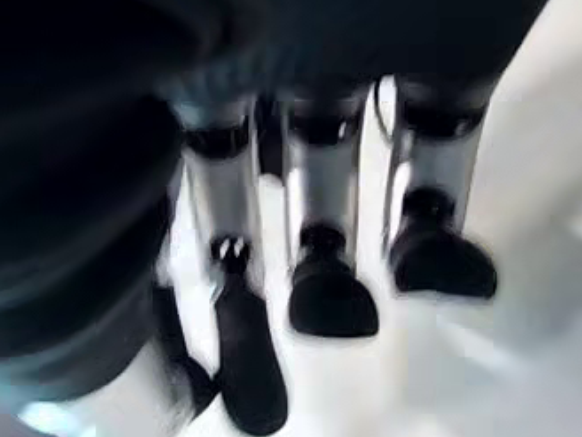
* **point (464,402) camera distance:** 0.18 m
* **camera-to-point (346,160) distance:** 0.15 m
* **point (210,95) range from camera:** 0.12 m
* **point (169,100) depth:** 0.08 m
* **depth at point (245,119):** 0.14 m
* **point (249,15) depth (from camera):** 0.07 m
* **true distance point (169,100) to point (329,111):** 0.06 m
